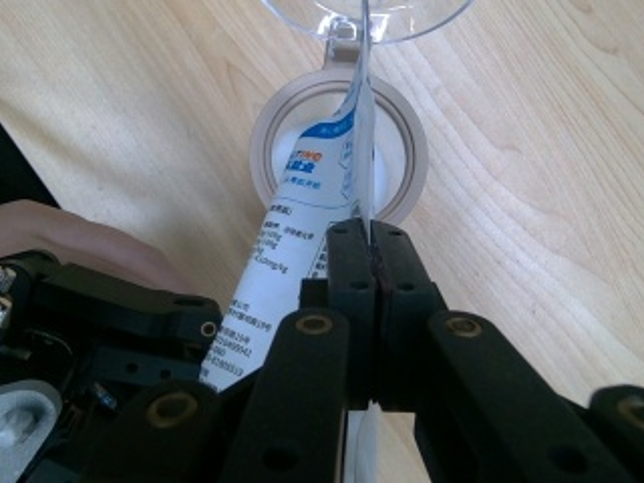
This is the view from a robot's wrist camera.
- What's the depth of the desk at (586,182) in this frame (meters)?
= 0.29
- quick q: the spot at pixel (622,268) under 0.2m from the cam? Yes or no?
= no
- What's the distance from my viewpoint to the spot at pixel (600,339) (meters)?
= 0.29
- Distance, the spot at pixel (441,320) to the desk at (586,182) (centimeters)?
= 27
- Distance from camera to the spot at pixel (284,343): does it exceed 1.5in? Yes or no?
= yes
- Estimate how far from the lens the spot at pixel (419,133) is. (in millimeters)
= 194
